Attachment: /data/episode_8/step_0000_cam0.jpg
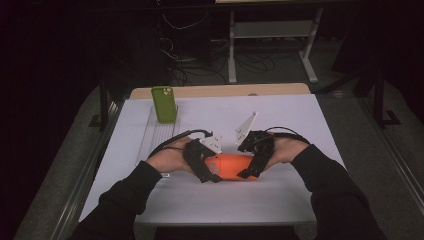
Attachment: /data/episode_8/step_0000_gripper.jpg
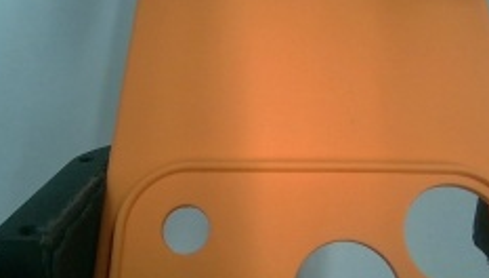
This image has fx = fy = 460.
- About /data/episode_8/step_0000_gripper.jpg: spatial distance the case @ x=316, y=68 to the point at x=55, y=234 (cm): 4.9
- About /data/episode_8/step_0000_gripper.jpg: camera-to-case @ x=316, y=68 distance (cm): 8.0
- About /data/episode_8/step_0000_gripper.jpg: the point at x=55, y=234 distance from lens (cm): 6.2
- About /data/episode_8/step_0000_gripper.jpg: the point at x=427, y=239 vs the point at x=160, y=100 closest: point at x=160, y=100
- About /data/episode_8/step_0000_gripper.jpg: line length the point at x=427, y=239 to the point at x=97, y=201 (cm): 13.7
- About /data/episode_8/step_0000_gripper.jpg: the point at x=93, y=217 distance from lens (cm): 7.1
